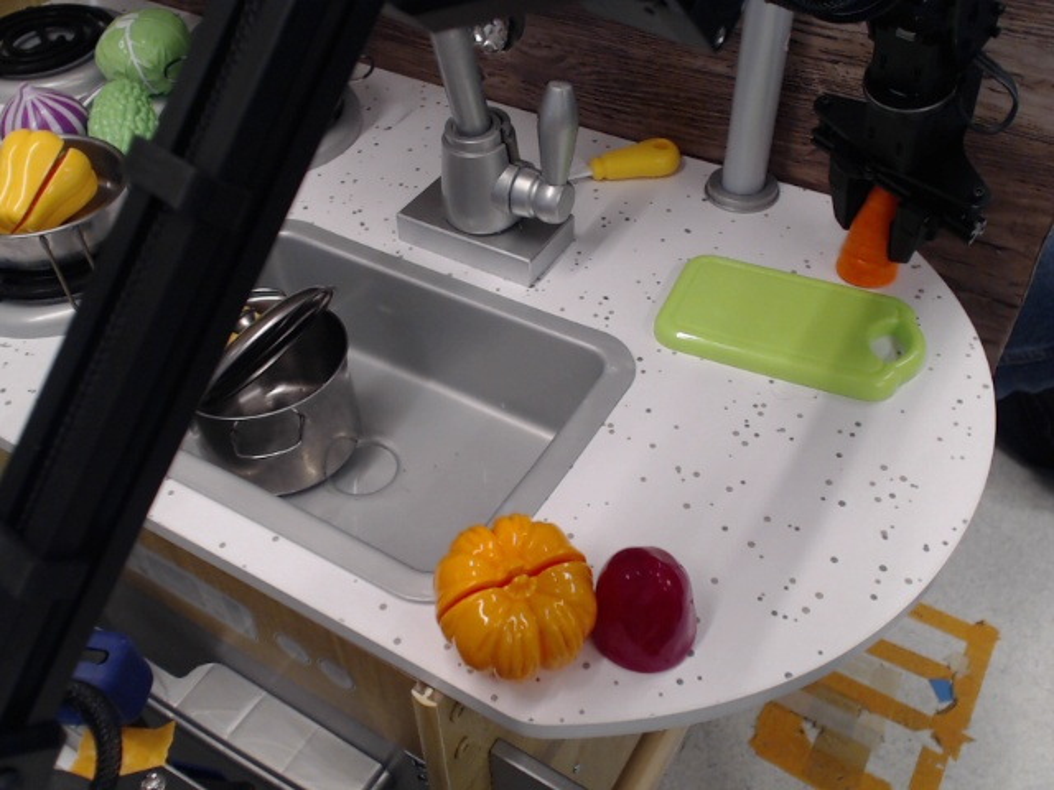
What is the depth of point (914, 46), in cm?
42.5
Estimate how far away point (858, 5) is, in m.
0.342
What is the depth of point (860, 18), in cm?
34.9
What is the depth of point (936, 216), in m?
0.488
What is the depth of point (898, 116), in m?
0.458
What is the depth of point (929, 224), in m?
0.497
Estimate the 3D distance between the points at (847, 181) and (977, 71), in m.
0.082
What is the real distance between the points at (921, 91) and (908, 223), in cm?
7.4
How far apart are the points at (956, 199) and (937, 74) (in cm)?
6.2
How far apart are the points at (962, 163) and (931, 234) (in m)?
0.054
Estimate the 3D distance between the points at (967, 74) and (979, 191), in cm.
5.3
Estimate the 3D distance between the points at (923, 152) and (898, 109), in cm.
4.1
